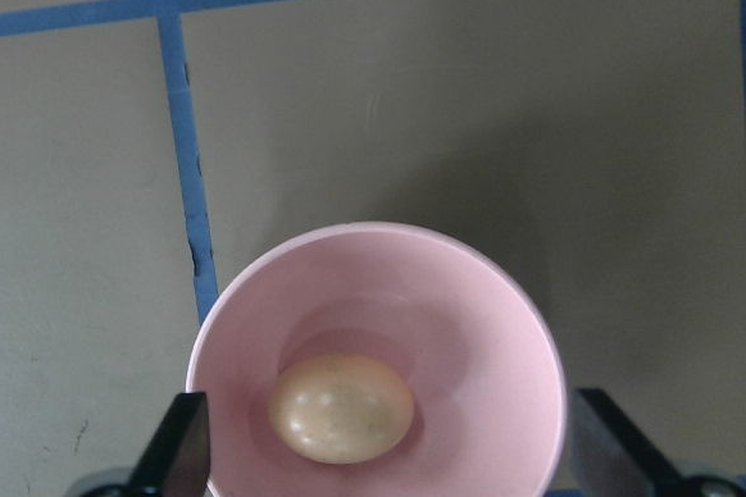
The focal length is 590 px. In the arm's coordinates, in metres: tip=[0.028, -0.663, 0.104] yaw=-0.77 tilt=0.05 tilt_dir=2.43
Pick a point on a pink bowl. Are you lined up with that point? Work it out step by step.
Pink bowl: at (394, 292)
Where the gripper would land: (380, 301)
Error right in the image: about 0.006 m
Error up in the image: about 0.004 m
Image right, in the arm's axes = (cos(yaw), sin(yaw)) = (cos(-0.77), sin(-0.77)) = (0.718, -0.696)
Image up, in the arm's axes = (-sin(yaw), cos(yaw)) = (0.696, 0.718)
Move = error right * image right + error up * image up = 0.006 * (0.718, -0.696) + 0.004 * (0.696, 0.718) = (0.007, -0.001) m
Goal = tip + move = (0.028, -0.663) + (0.007, -0.001) = (0.035, -0.664) m
Distance to move = sqrt(0.007^2 + (-0.001)^2) = 0.007 m
Lined up (within 0.02 m)? 0.007 < 0.02, so yes
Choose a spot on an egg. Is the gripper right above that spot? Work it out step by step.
Egg: at (340, 406)
Where the gripper would land: (380, 301)
Error right in the image: about -0.017 m
Error up in the image: about -0.034 m
Image right, in the arm's axes = (cos(yaw), sin(yaw)) = (cos(-0.77), sin(-0.77)) = (0.718, -0.696)
Image up, in the arm's axes = (-sin(yaw), cos(yaw)) = (0.696, 0.718)
Move = error right * image right + error up * image up = -0.017 * (0.718, -0.696) + (-0.034) * (0.696, 0.718) = (-0.036, -0.013) m
Goal = tip + move = (0.028, -0.663) + (-0.036, -0.013) = (-0.008, -0.676) m
Distance to move = sqrt((-0.036)^2 + (-0.013)^2) = 0.038 m
Lined up (within 0.02 m)? 0.038 >= 0.02, so no
